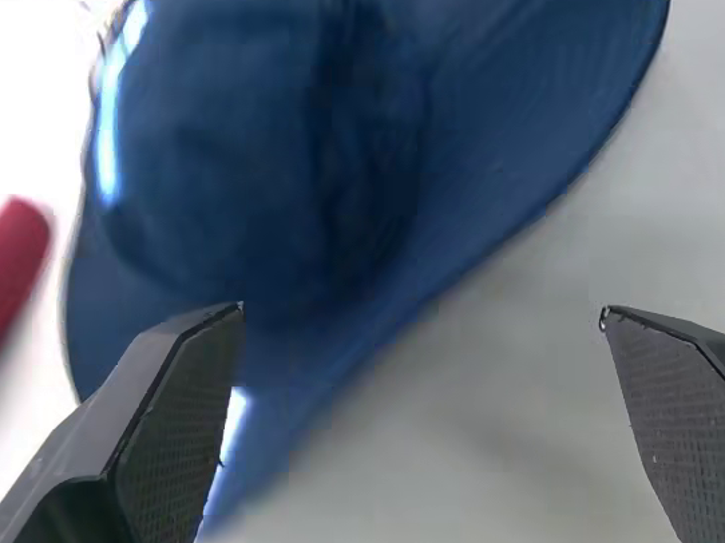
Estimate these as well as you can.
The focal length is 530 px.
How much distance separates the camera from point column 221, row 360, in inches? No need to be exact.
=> Approximately 3in.
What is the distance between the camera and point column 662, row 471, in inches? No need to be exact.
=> Its depth is about 3in.
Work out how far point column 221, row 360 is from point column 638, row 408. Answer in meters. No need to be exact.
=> Just about 0.07m.
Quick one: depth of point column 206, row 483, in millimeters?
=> Depth: 81mm.
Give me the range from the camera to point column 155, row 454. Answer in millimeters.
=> Close to 64mm.
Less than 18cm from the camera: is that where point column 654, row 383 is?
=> Yep.
